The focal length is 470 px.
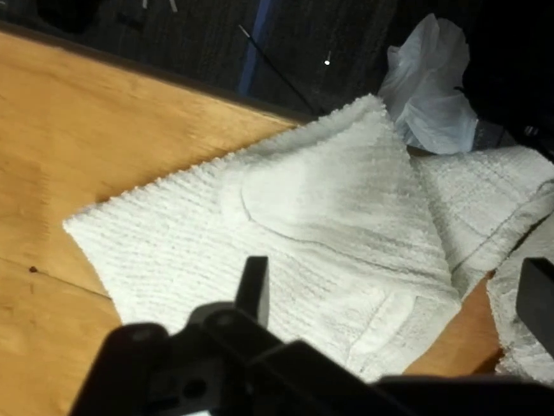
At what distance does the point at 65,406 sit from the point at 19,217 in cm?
15.2

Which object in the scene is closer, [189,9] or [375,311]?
[375,311]

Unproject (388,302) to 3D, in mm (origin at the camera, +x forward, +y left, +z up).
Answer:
(231, -56, -47)

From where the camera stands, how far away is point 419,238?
0.201 metres

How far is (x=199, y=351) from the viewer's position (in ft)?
0.370

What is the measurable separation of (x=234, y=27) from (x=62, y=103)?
100.5 cm

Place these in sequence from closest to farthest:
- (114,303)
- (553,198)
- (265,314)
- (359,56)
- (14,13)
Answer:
(265,314), (553,198), (114,303), (359,56), (14,13)

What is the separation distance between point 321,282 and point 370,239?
0.043m

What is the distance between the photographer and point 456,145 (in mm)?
943

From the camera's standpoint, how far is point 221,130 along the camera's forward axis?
240mm

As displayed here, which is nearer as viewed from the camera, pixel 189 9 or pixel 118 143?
pixel 118 143

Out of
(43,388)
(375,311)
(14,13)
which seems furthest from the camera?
(14,13)

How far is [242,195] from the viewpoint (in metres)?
0.220

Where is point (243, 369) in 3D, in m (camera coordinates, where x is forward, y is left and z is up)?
(0.099, 0.007, -0.034)

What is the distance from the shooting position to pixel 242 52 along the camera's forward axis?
1.199m

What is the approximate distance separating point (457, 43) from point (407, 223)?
2.821 feet

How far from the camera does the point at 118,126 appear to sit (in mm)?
255

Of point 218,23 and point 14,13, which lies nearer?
point 218,23

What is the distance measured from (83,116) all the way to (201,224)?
0.086 m

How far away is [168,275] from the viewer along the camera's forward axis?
279mm

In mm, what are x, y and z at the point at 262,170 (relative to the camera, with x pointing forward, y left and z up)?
(211, 6, 17)

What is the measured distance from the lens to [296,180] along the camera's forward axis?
0.684 feet

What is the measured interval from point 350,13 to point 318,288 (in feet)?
3.313
